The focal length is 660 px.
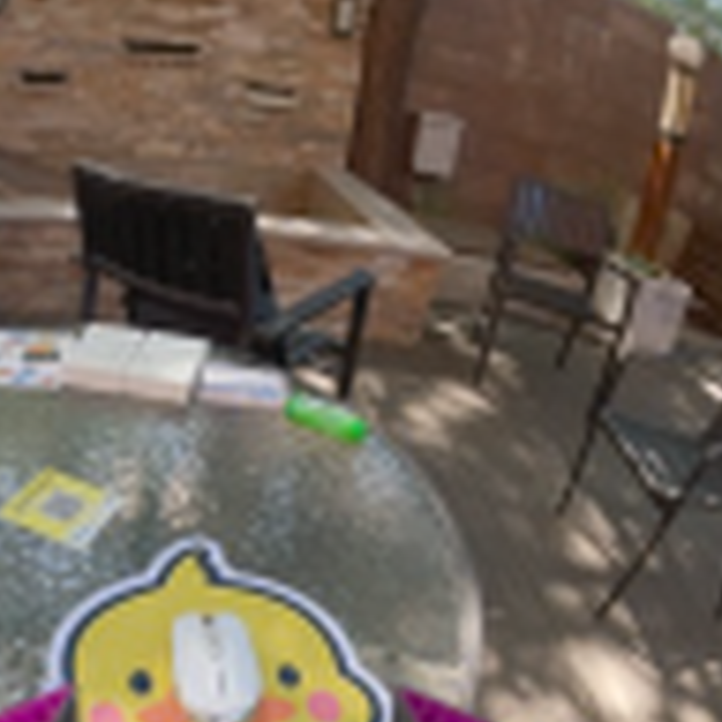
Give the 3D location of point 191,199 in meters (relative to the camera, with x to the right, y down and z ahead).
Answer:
(-0.299, -0.304, 1.161)

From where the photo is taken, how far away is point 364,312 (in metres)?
1.68

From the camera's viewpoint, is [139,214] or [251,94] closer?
[139,214]

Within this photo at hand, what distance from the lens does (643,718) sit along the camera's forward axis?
1.33 metres

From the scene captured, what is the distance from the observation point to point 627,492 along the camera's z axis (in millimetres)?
2282

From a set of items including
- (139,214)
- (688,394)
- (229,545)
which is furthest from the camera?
(688,394)

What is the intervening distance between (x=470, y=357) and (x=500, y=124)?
8.287ft

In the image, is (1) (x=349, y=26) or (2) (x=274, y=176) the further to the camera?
(2) (x=274, y=176)

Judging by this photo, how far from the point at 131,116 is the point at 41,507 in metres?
3.99

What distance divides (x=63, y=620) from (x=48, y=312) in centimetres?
238.2

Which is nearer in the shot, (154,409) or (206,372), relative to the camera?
(154,409)

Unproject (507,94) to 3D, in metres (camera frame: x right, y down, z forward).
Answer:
(1.178, -2.037, 4.636)

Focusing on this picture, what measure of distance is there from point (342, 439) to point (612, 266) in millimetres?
2397

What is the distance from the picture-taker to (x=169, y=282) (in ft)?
4.27

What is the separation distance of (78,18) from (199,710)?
169.61 inches

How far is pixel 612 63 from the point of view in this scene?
4662mm

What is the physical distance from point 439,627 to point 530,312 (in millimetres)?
3497

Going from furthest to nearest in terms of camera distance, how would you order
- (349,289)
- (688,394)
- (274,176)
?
(274,176) > (688,394) > (349,289)

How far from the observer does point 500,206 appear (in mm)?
5033

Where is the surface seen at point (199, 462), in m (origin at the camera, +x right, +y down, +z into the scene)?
(-0.159, 0.099, 0.634)

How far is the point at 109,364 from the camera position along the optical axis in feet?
2.37

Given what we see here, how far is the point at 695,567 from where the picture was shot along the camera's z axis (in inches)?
76.50

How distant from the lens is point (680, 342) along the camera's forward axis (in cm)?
437.8
